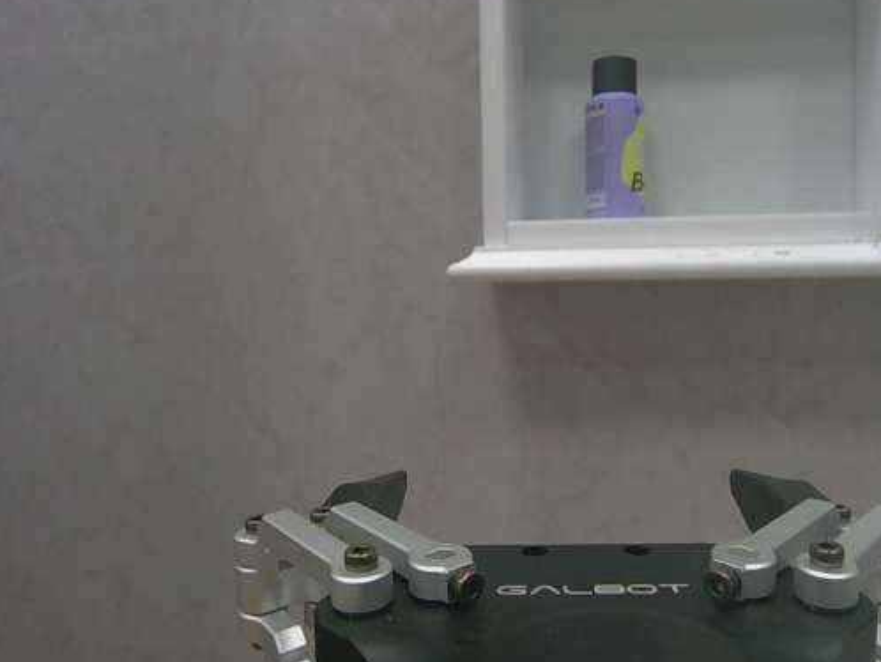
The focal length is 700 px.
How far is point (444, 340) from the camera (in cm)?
60.3
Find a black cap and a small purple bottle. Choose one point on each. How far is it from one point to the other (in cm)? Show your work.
Black cap: pixel (614, 71), depth ≈ 50.4 cm
Small purple bottle: pixel (614, 128), depth ≈ 49.9 cm
Difference across the image ≈ 4.3 cm
Depth difference = 50.4 − 49.9 = 0.5 cm
Straight-line distance = √(difference across the image² + depth difference²) = √(4.3² + 0.5²) = 4.3 cm
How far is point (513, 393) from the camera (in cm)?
60.2
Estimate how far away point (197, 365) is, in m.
0.63
